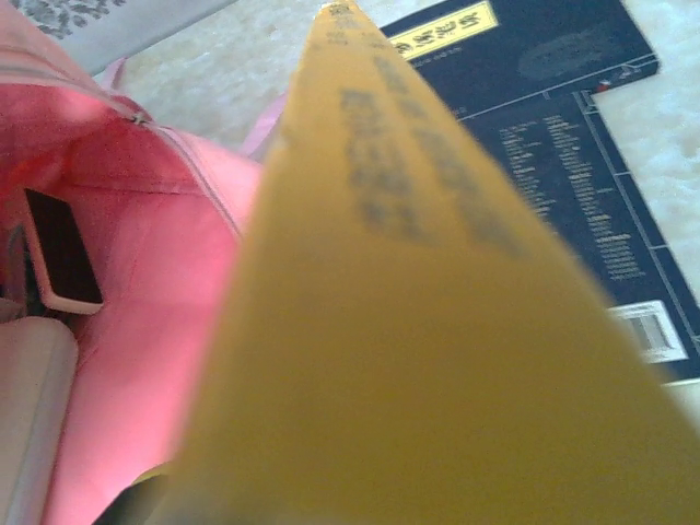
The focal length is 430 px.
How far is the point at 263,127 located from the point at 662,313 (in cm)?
32.6

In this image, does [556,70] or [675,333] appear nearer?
[675,333]

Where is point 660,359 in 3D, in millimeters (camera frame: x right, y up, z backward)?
(147, -44, -202)

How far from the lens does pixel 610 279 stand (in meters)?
0.222

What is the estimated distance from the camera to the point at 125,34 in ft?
1.797

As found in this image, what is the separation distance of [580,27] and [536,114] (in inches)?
3.22

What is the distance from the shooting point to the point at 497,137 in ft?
0.914

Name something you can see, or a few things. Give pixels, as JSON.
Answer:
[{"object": "yellow book", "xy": [416, 328]}]

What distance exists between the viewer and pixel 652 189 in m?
0.245

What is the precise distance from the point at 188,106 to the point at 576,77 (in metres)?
0.358

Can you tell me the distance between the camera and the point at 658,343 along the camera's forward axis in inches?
8.10

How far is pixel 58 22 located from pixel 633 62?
62.4 centimetres

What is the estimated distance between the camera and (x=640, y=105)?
26.9 cm

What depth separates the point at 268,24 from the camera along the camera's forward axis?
0.454 metres

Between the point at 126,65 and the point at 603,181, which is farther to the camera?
the point at 126,65

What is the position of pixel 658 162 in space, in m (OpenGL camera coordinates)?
(0.181, 0.062, -0.250)

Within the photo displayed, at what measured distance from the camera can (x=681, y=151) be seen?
248mm

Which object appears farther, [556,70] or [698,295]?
[556,70]
